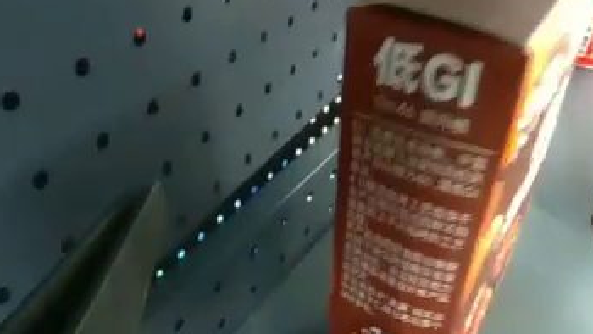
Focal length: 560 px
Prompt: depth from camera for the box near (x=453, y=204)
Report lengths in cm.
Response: 12.0 cm

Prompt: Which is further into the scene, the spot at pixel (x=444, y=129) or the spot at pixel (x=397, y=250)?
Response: the spot at pixel (x=397, y=250)

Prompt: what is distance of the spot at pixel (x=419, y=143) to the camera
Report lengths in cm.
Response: 11.8 cm

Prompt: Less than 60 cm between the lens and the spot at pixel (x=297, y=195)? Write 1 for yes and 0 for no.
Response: 1

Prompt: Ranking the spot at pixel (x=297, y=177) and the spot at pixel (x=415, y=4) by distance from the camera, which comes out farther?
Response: the spot at pixel (x=297, y=177)

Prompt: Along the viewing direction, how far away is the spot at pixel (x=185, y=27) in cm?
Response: 20.4 cm

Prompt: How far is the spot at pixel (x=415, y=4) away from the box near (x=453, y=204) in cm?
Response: 4.3 cm

